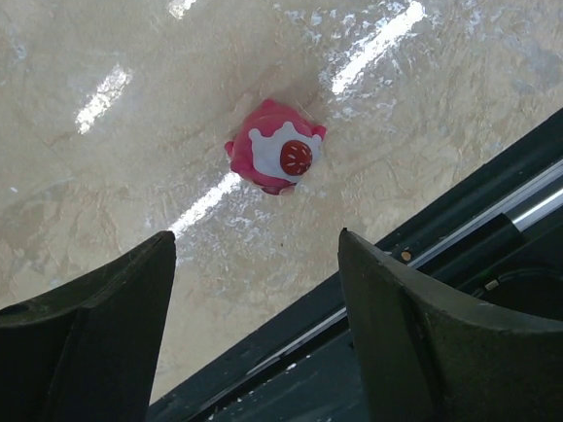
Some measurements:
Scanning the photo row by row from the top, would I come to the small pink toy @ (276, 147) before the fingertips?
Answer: yes
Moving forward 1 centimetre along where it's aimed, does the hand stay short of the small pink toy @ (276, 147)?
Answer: yes
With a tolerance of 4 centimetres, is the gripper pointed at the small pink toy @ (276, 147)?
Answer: yes
